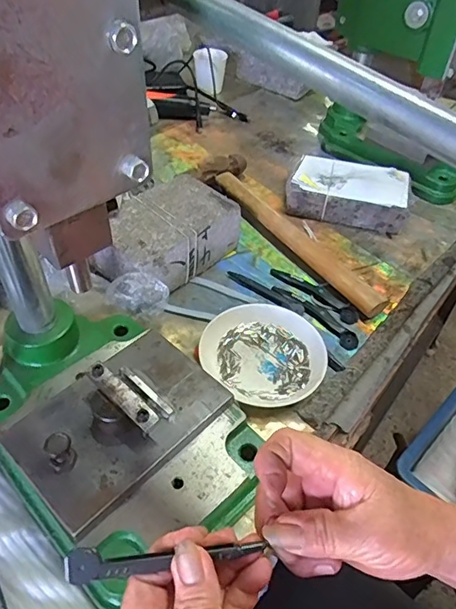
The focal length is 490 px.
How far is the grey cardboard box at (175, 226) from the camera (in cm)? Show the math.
Endpoints: (111, 233), (240, 233)
Physical size: about 14.6 cm
Size in pixels = 240 - 111 = 129 px
Depth = focal length * physical size / size in pixels = 490 * 14.6 / 129 = 55.5 cm
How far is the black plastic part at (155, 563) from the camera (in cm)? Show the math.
Endpoints: (64, 559), (264, 551)
Physical size: about 10.1 cm
Size in pixels = sqrt((264 - 64)^2 + (559 - 551)^2) = 200 px
Depth = focal length * physical size / size in pixels = 490 * 10.1 / 200 = 24.7 cm
